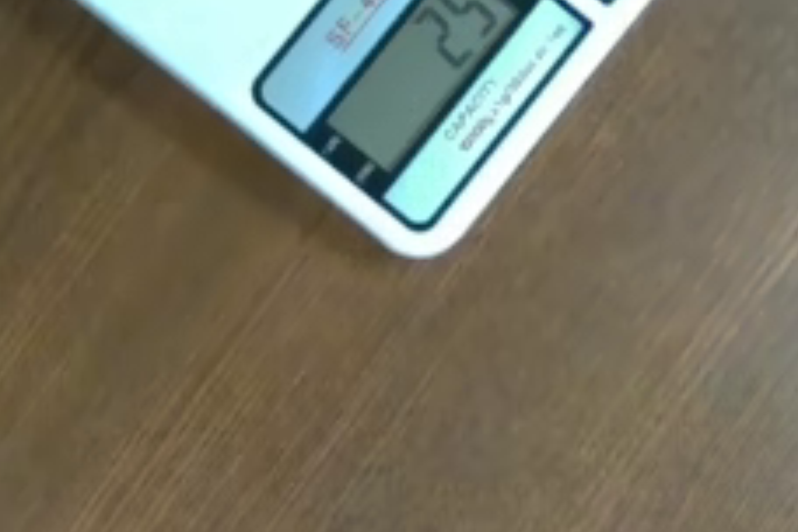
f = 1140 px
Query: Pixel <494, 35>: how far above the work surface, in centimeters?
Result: ~1.8 cm
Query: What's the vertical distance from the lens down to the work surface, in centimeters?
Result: ~29.5 cm
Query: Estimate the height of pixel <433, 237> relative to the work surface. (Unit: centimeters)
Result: ~1.5 cm
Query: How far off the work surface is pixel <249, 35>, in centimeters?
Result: ~2.3 cm
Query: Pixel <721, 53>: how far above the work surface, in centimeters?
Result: ~0.0 cm
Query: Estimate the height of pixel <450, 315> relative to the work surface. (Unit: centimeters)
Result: ~0.0 cm
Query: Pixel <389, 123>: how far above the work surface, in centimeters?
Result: ~1.9 cm
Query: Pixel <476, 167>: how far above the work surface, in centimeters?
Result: ~1.6 cm
